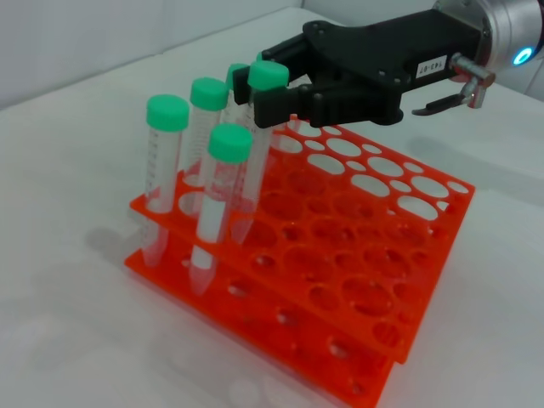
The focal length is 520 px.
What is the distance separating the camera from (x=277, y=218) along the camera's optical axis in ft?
1.030

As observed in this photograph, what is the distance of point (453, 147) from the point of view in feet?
1.895

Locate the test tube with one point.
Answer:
[256, 144]

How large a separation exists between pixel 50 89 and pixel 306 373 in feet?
1.158

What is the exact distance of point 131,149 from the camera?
430 mm

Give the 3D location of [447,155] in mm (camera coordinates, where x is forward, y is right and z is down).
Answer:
(558, 194, -54)

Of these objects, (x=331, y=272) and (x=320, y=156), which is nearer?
(x=331, y=272)

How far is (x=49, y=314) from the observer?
286 millimetres

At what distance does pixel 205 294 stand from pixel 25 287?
3.97 inches

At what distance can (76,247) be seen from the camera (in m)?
0.330

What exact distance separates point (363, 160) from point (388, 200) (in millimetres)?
43

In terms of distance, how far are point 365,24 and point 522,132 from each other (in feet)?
1.061

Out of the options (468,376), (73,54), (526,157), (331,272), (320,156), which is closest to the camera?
(331,272)

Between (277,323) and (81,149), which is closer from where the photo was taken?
(277,323)

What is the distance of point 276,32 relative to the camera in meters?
0.744

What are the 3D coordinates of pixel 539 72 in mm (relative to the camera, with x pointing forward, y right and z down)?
(785, 410, -201)

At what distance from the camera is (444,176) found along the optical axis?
0.406 meters

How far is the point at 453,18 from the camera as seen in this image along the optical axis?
31.3 cm
